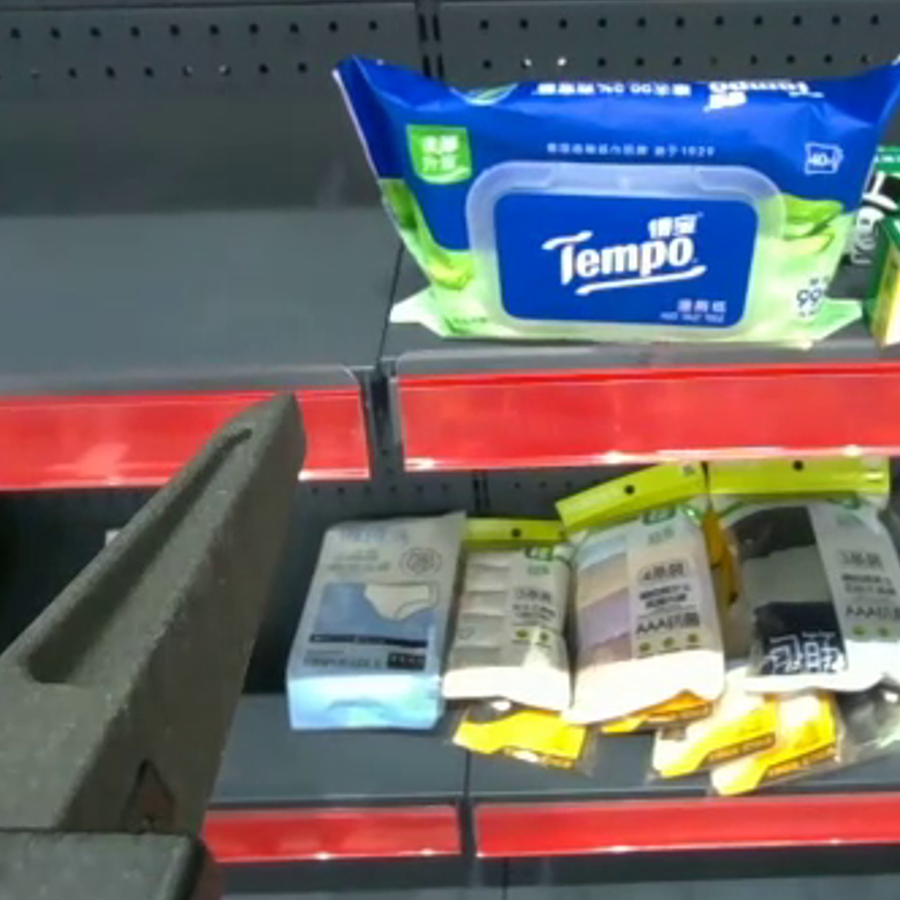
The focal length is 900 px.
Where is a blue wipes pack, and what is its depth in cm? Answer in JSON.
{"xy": [619, 210], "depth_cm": 31.8}
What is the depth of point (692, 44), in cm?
55.7
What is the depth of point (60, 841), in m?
0.064
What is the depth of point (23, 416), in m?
0.363
